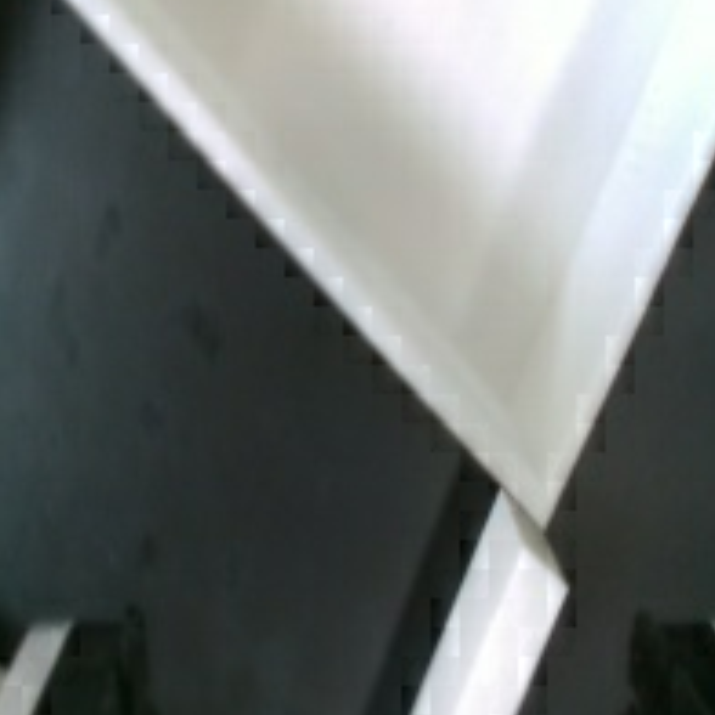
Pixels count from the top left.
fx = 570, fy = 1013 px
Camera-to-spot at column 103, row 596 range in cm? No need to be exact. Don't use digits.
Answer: Twenty-five centimetres.
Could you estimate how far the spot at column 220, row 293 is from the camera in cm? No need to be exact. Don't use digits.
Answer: Twenty-three centimetres.
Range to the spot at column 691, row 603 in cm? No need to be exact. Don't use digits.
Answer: Twenty-six centimetres.
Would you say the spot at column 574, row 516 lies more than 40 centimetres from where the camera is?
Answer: No.
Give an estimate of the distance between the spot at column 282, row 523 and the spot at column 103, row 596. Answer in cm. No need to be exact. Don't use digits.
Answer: Eight centimetres.
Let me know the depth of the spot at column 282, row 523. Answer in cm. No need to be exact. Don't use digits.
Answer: Twenty-five centimetres.
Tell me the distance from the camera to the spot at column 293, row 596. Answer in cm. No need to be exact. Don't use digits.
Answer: Twenty-five centimetres.
